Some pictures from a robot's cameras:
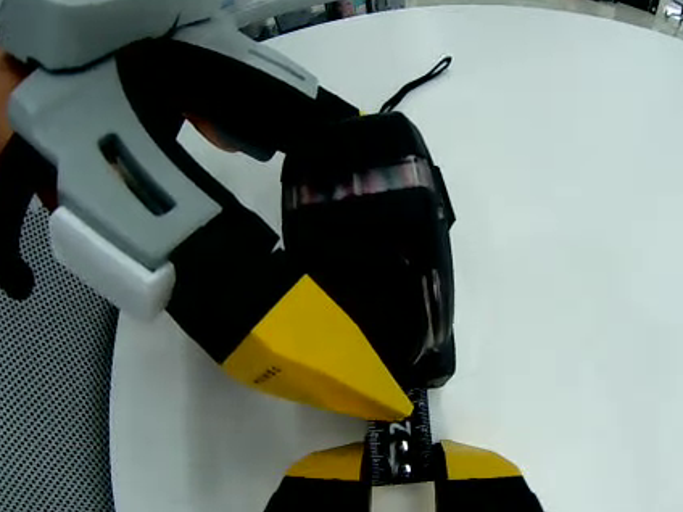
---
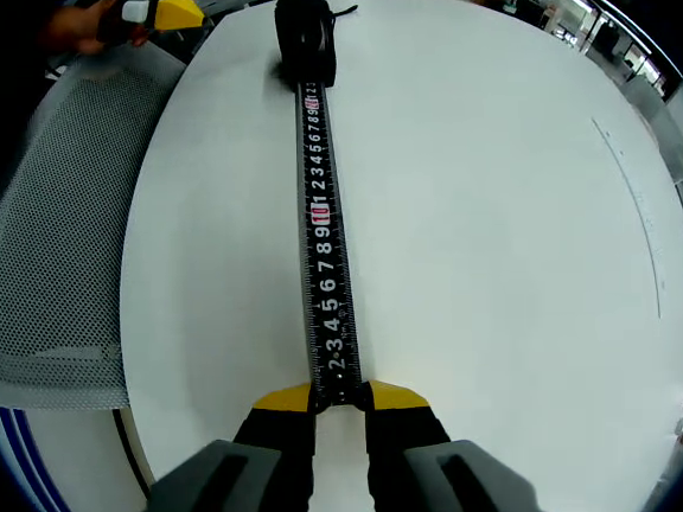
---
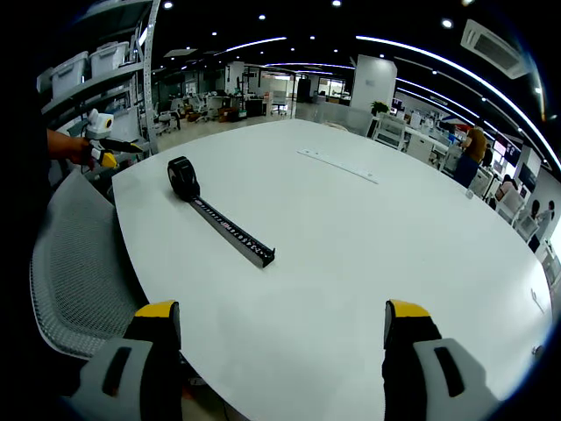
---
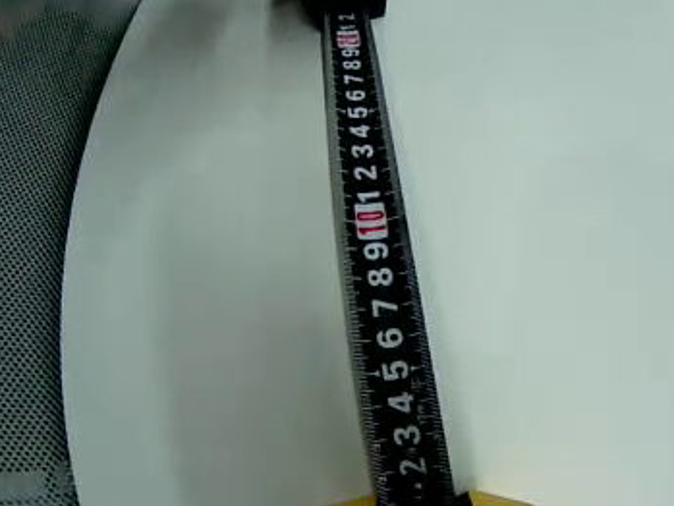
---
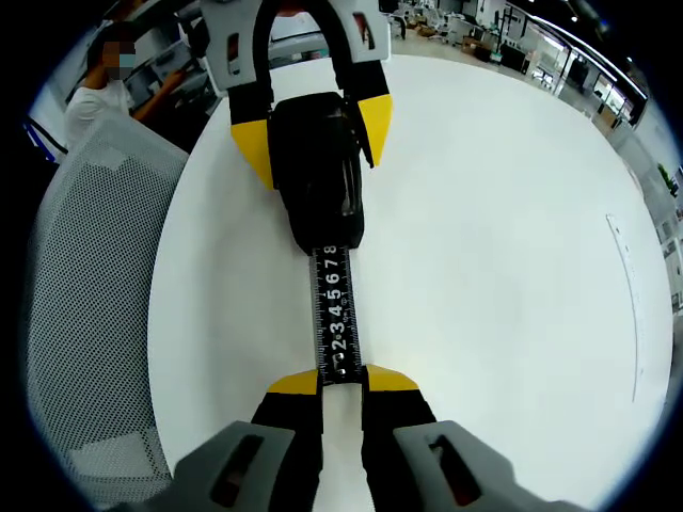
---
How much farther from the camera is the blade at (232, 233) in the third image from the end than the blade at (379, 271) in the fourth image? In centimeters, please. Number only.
16.2
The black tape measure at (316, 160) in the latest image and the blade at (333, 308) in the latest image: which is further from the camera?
blade
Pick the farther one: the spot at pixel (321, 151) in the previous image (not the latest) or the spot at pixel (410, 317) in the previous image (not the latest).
spot at pixel (321, 151) in the previous image (not the latest)
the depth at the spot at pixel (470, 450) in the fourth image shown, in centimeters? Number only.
11.5
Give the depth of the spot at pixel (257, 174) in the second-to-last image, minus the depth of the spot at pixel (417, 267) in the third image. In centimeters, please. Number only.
-9.4
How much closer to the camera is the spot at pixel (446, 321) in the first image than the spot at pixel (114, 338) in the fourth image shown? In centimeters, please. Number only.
8.3
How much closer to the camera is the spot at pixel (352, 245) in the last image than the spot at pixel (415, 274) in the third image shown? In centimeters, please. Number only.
11.0
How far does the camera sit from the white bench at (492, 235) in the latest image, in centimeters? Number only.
14.8
